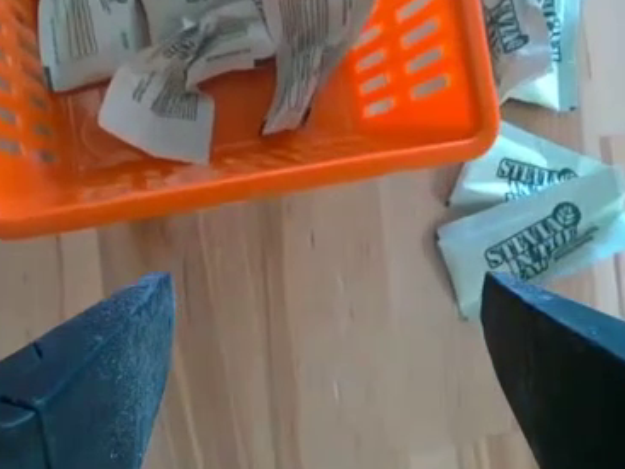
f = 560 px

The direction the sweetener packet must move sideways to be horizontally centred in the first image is left.
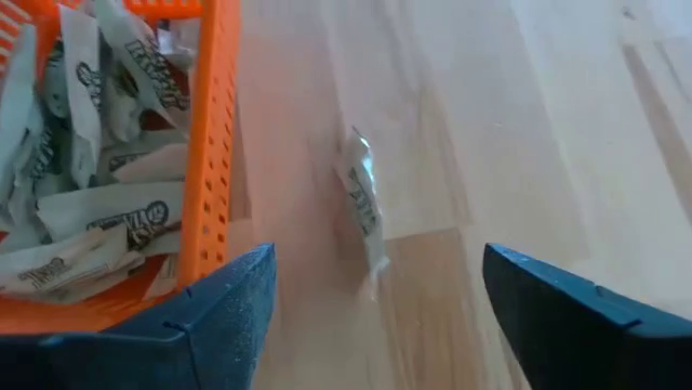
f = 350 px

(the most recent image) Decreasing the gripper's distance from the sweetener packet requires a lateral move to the left.
